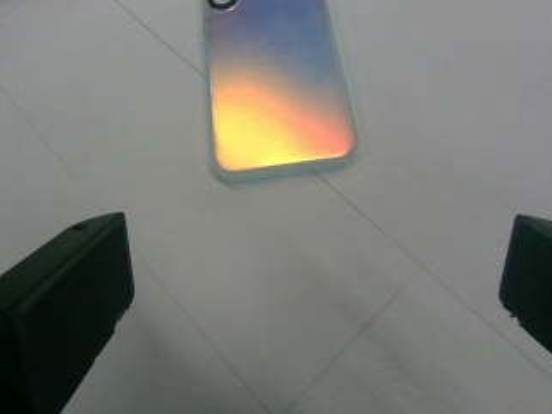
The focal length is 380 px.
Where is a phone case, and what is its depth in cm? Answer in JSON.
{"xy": [280, 106], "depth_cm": 20.6}
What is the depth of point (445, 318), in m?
0.16
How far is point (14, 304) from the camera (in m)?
0.06
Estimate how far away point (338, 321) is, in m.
0.17
